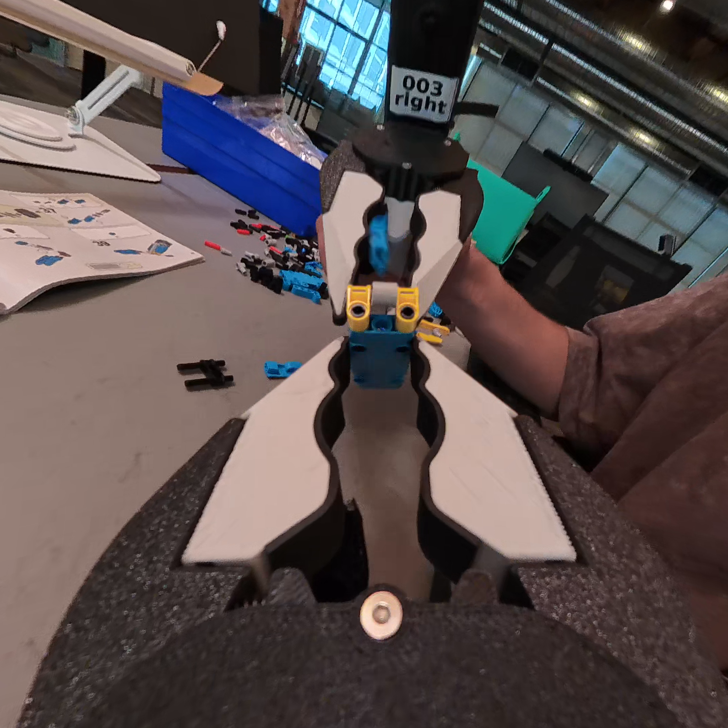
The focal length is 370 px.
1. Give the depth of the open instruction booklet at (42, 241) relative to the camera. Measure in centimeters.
28.1 centimeters.
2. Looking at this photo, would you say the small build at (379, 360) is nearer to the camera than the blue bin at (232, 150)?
Yep.
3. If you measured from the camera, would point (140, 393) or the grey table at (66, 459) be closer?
The grey table at (66, 459).
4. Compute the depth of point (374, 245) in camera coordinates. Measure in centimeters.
20.1 centimeters.
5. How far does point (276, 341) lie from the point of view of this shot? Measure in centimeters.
33.4 centimeters.
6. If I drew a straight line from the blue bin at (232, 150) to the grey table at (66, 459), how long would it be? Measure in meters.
0.530 meters.
